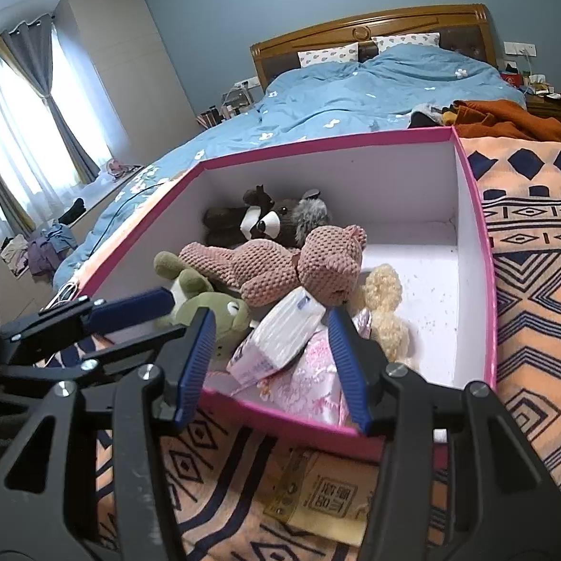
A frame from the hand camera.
> Of the flowered tissue pack and the cream curly plush near (383,301), how many sit further right in the photo than the cream curly plush near (383,301): none or one?
A: one
B: none
B
> If depth keying removed only the more distant of the raccoon plush near (268,218) and the cream curly plush near (383,301), would the cream curly plush near (383,301) stay in the picture?
A: yes
B: no
A
